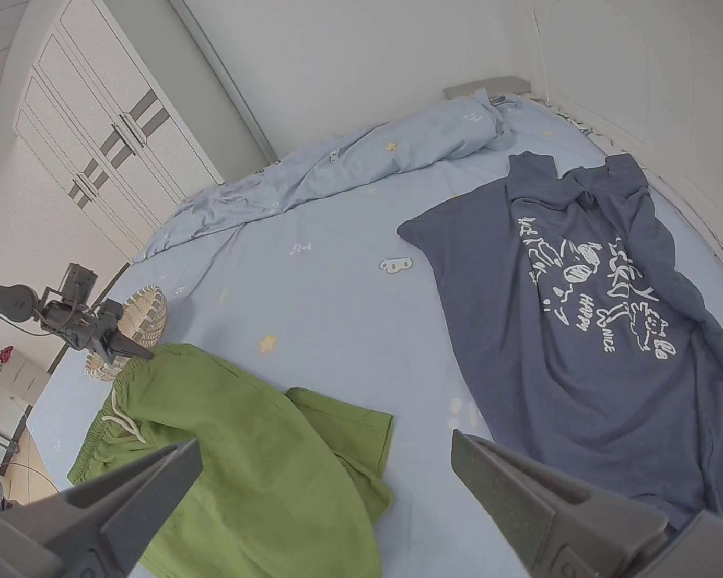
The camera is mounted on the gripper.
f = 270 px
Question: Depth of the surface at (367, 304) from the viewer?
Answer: 0.391m

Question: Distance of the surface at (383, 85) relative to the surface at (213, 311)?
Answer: 1.499m

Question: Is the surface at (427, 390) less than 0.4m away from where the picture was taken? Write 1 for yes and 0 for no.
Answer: 1

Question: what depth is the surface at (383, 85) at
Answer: 1.323m

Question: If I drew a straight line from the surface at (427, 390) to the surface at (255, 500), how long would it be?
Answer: 0.214m

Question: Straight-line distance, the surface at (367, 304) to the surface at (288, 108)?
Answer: 1.634m

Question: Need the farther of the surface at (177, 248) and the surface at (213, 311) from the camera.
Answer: the surface at (177, 248)

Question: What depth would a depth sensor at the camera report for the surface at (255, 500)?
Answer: 0.212m

